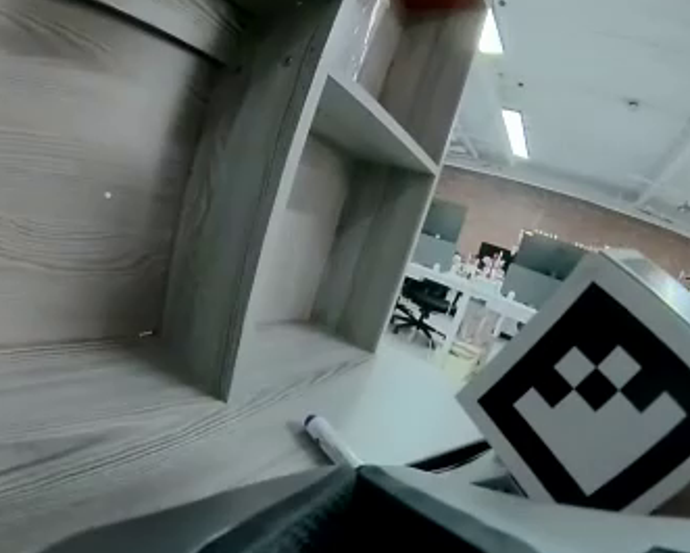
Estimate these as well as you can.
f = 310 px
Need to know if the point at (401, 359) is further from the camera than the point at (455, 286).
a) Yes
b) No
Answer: b
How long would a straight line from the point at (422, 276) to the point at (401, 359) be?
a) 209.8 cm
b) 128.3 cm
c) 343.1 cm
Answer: a
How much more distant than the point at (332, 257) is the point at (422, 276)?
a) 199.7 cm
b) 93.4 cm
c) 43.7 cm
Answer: a
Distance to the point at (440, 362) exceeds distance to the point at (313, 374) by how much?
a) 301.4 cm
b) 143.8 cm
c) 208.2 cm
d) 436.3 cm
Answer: c
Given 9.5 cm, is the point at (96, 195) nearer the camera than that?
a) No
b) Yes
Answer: a
